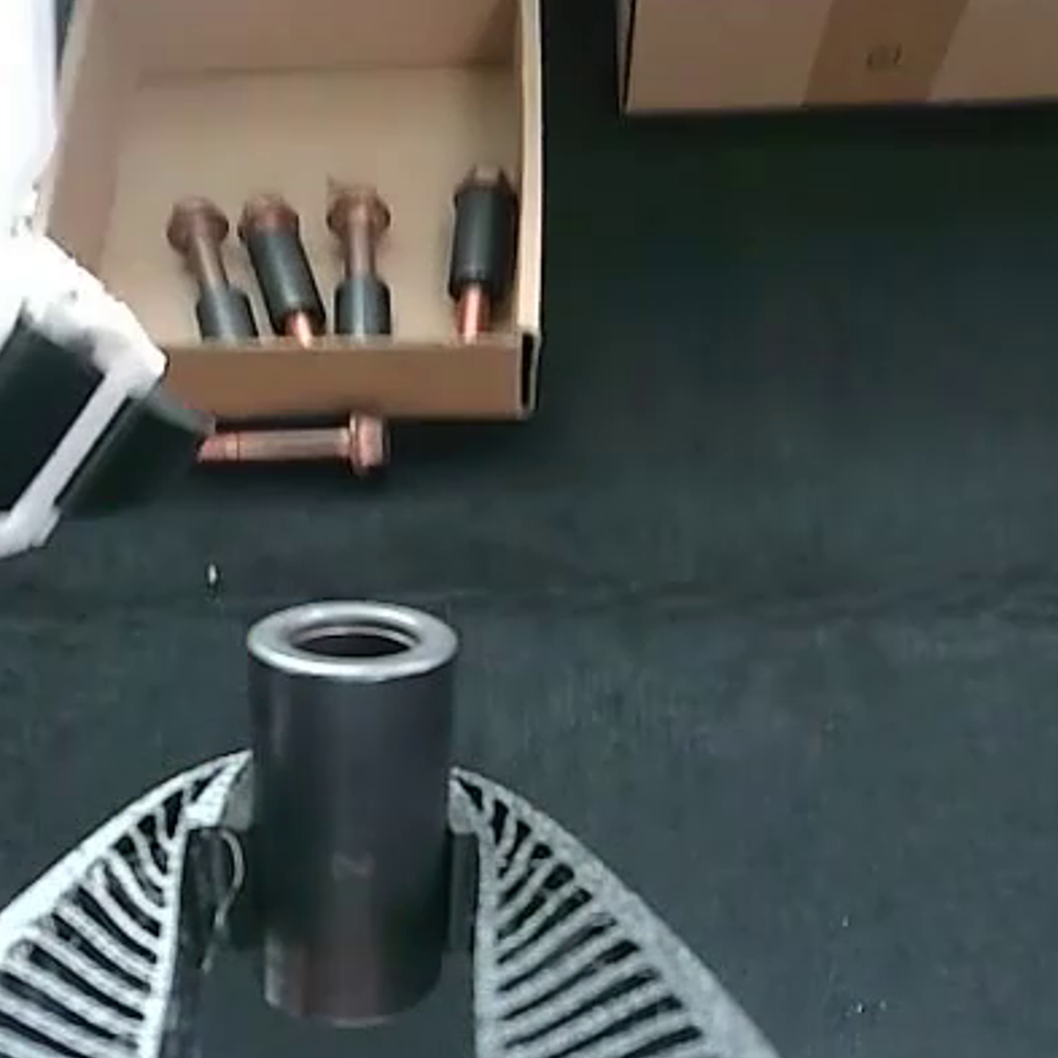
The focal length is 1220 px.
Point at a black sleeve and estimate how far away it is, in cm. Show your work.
Pixel: (354, 811)
Opposite edges: (344, 1024), (352, 601)
Size in the image = sqrt((352 - 344)**2 + (1024 - 601)**2) = 423 px
True size ~ 4.2 cm
Distance = focal length * true size / size in the image = 1220 * 4.2 / 423 = 12.1 cm
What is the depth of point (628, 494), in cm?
35.9
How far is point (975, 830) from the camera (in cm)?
30.3
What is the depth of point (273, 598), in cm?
35.8
